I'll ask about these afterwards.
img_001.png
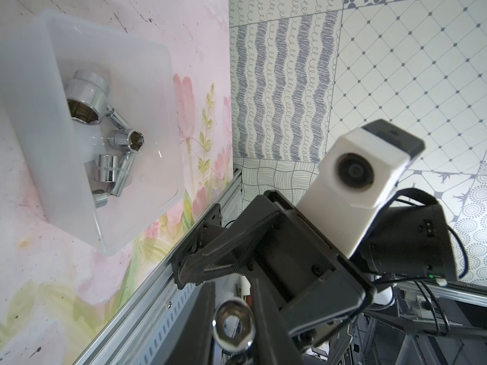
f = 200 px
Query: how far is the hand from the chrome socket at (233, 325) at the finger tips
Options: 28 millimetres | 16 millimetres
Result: 28 millimetres
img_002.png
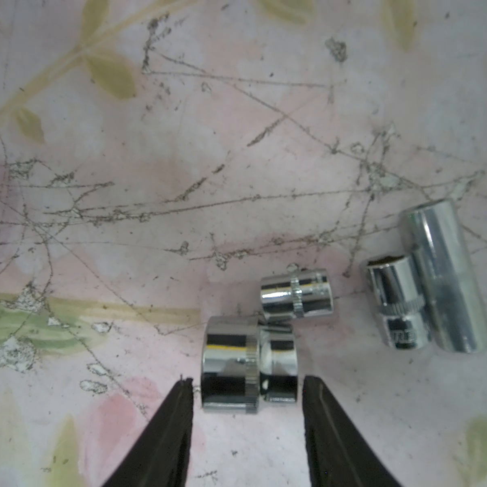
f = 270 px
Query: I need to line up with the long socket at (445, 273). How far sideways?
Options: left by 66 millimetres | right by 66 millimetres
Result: right by 66 millimetres
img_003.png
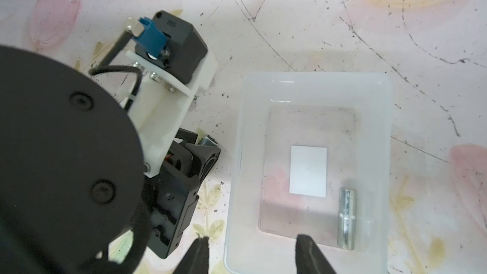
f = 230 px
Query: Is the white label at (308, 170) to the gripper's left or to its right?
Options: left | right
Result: right
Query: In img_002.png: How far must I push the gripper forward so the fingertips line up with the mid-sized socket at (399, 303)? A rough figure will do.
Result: 12 millimetres
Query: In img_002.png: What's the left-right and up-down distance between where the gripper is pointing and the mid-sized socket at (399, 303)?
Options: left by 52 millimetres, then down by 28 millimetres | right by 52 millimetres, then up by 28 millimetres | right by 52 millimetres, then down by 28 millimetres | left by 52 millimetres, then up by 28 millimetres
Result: right by 52 millimetres, then up by 28 millimetres
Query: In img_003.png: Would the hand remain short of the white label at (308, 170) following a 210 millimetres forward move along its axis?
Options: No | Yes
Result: No
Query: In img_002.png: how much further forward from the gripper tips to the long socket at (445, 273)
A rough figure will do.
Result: 14 millimetres
